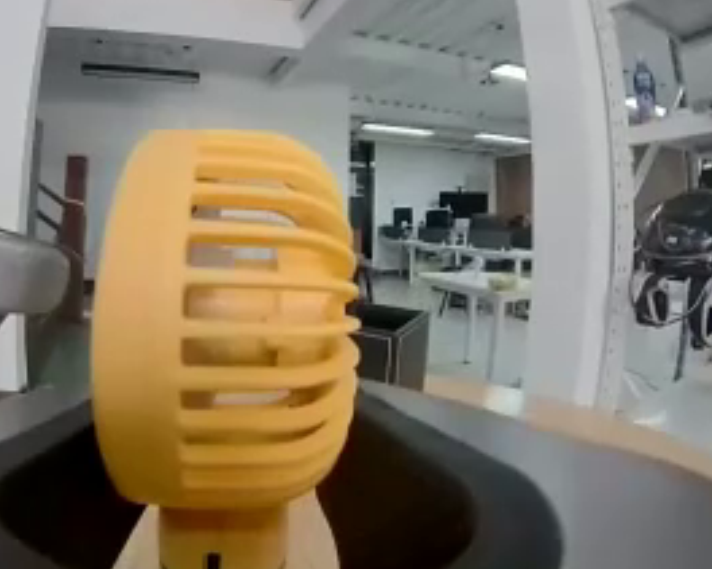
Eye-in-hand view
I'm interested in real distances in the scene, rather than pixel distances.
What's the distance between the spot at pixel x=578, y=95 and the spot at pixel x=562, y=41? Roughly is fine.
Somewhere around 18 cm.

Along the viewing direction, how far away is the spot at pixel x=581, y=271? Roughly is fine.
Roughly 124 cm.

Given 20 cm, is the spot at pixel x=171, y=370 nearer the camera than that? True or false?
true

